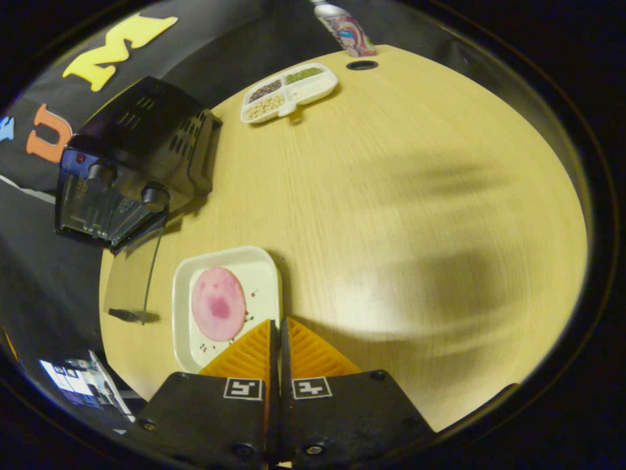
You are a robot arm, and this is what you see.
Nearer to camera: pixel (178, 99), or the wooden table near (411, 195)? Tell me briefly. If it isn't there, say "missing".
It looks like the wooden table near (411, 195) is nearer.
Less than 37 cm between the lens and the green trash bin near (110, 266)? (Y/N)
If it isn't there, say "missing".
missing
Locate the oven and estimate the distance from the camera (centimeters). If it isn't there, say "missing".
(137, 163), 14.0 cm
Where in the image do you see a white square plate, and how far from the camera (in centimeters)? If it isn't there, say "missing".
(195, 352), 15.7 cm
